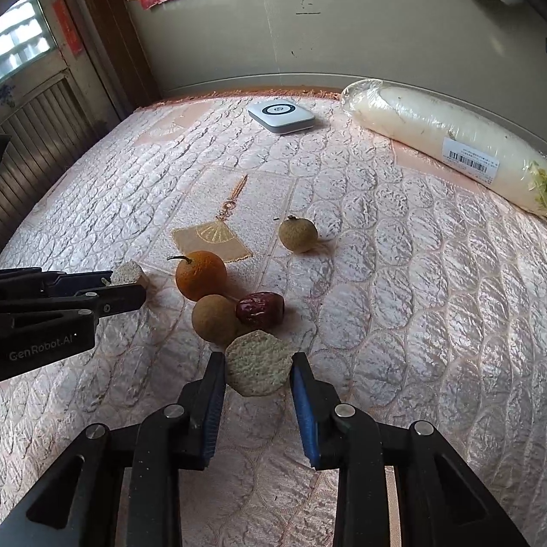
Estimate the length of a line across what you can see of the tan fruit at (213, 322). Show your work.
Actual size ≈ 2.6 cm
Edges: (197, 334), (235, 308)
Size in the image = √((235 - 197)² + (334 - 308)²) = 46 px
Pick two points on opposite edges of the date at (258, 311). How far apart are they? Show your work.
Actual size ≈ 2.7 cm
Edges: (235, 311), (284, 311)
Size in the image = 284 - 235 = 49 px
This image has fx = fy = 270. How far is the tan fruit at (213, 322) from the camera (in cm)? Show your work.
Distance from the camera = focal length · actual size / size in the image = 270 · 2.6 / 46 = 15.3 cm
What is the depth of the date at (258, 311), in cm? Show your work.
Distance from the camera = focal length · actual size / size in the image = 270 · 2.7 / 49 = 14.9 cm
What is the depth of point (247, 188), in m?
0.23
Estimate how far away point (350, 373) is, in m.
0.13
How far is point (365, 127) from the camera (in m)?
0.24
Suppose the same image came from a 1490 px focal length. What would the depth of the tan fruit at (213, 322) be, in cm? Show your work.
Distance from the camera = focal length · actual size / size in the image = 1490 · 2.6 / 46 = 84.2 cm
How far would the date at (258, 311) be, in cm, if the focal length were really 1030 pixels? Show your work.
Distance from the camera = focal length · actual size / size in the image = 1030 · 2.7 / 49 = 56.8 cm
